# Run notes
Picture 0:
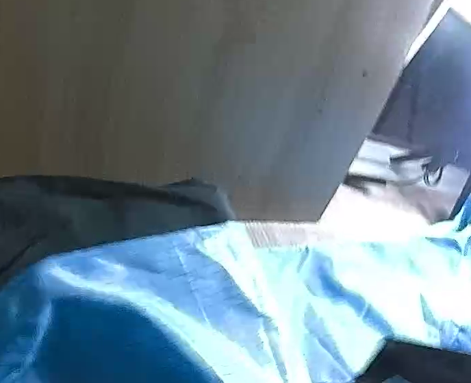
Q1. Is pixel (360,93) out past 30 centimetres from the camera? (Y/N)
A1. Y

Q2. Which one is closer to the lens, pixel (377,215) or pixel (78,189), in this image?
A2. pixel (78,189)

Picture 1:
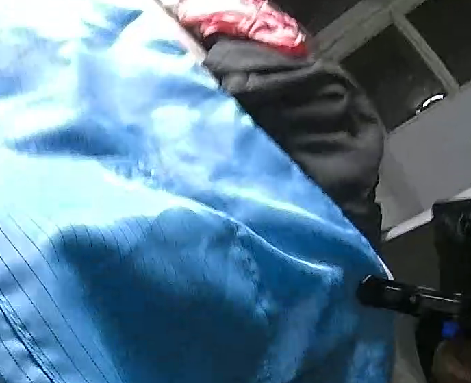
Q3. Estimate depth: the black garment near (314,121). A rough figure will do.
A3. 46 centimetres

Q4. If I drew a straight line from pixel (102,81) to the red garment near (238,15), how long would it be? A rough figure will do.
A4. 34 centimetres

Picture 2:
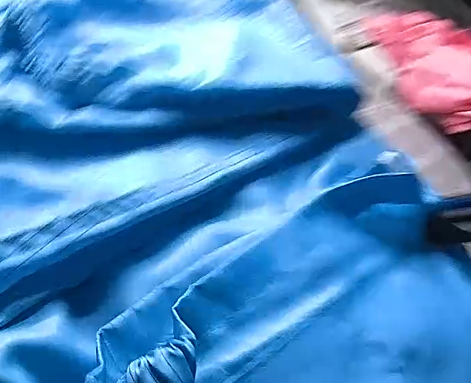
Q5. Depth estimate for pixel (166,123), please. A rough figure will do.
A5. 21 centimetres

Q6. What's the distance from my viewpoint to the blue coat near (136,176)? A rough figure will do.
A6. 19 centimetres

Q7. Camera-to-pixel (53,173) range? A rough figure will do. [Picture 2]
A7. 18 centimetres

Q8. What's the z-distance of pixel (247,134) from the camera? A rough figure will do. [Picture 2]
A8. 23 centimetres

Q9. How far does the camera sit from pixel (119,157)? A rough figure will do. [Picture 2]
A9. 20 centimetres

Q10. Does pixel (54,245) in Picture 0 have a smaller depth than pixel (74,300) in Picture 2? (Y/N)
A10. N

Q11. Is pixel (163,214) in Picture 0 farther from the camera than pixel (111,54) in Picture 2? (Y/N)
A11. Y

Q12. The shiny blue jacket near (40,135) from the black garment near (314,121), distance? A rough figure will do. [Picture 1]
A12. 35 centimetres

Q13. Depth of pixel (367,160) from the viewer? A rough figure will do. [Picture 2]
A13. 24 centimetres

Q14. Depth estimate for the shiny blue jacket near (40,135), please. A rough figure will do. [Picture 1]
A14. 16 centimetres

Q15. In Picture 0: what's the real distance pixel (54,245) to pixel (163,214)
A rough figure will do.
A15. 7 centimetres

